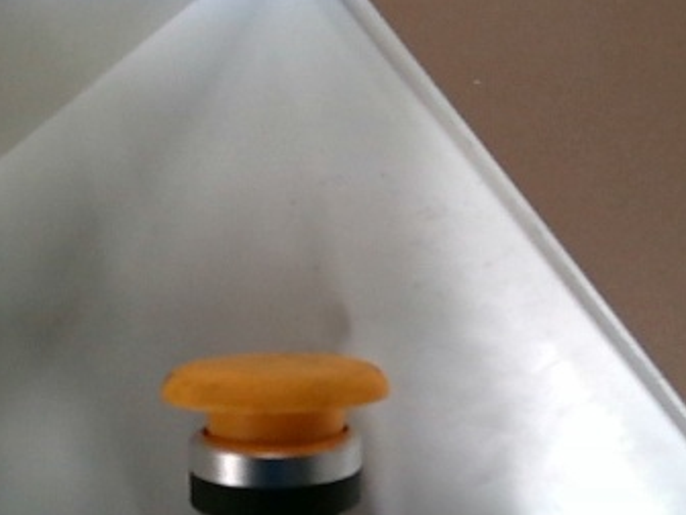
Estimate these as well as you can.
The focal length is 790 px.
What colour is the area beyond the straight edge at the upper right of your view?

Brown

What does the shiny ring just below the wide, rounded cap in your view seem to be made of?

The ring seems to be made of metal.

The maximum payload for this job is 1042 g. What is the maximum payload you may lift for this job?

The maximum payload I may lift for this job is 1042 g.

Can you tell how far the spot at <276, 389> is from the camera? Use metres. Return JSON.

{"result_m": 0.126}

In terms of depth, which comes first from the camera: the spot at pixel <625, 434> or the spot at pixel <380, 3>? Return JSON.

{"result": "spot at pixel <625, 434>"}

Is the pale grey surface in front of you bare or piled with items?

Bare

